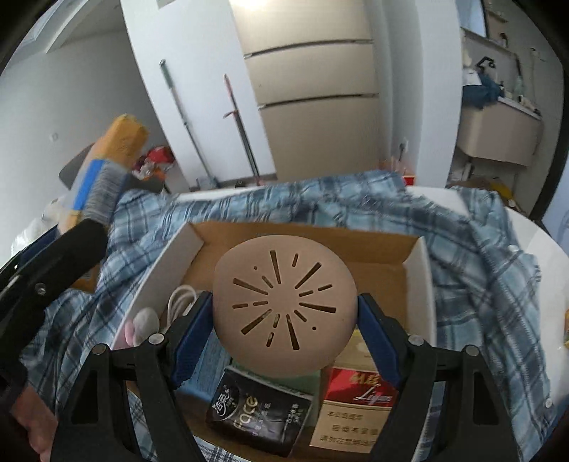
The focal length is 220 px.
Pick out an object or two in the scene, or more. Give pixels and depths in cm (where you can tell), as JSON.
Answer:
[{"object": "round beige slotted disc", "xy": [285, 306], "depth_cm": 10.5}, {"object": "white table", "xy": [537, 249]}, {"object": "black packet", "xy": [260, 409], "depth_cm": 10.6}, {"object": "red cigarette pack", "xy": [356, 412], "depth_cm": 9.7}, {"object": "blue plaid shirt", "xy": [480, 256]}]

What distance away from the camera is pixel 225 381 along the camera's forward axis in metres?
0.12

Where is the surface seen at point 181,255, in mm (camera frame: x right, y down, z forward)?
(-113, 20, 224)

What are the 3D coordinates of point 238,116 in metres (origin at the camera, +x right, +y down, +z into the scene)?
(-0.246, -0.655, 1.037)

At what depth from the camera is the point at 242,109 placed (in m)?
1.28

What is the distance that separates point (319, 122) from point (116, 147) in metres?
0.93

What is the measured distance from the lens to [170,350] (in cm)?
6.5

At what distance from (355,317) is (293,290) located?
0.04 m

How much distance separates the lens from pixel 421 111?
783 millimetres

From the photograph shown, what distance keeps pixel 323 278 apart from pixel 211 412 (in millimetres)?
120

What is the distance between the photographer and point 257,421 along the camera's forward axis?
10.1cm

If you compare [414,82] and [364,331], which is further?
[414,82]

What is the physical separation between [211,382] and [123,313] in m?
0.17

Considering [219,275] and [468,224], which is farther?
[468,224]

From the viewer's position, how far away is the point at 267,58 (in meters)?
0.66

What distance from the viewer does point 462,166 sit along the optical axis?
1250 mm

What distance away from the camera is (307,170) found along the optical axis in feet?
3.45

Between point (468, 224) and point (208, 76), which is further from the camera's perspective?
point (208, 76)
